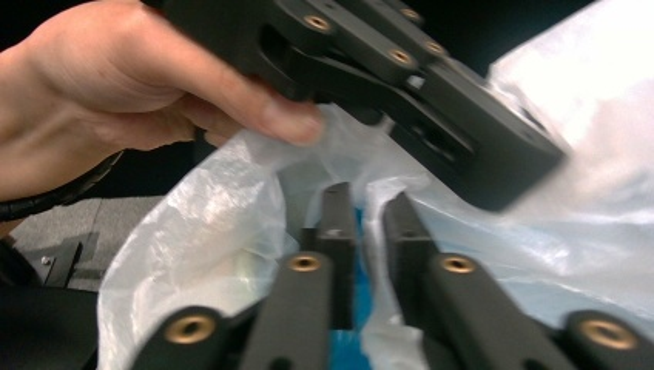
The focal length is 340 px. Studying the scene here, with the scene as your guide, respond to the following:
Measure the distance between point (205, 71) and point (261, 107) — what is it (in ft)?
0.071

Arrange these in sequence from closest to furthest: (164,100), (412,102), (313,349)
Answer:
(313,349) < (412,102) < (164,100)

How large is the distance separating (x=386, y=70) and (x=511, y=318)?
0.236 ft

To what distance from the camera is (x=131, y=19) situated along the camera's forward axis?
0.112 m

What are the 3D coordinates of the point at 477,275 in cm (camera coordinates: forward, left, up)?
(6.7, -3.0, -1.8)

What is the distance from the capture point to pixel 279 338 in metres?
0.053

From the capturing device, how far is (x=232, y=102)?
0.379 ft

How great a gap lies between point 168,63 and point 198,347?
0.319 ft

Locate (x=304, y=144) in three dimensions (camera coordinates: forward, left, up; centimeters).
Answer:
(12.8, 0.8, 1.6)

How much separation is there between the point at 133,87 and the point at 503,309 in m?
0.140

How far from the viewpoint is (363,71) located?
10.2 cm

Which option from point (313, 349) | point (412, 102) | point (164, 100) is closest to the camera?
point (313, 349)

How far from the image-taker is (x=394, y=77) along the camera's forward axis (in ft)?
0.327

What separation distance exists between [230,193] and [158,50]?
0.055 metres

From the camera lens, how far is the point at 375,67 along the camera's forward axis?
0.326 ft

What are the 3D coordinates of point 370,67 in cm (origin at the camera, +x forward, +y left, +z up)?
(10.0, -1.3, 3.5)

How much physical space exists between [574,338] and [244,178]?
9.6 centimetres

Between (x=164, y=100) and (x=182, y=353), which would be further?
(x=164, y=100)

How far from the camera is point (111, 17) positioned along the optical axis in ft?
0.379

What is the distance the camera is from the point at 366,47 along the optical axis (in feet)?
0.321

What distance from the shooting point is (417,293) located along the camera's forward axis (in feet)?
0.261

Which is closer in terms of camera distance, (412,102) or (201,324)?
(201,324)

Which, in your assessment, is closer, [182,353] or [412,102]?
[182,353]
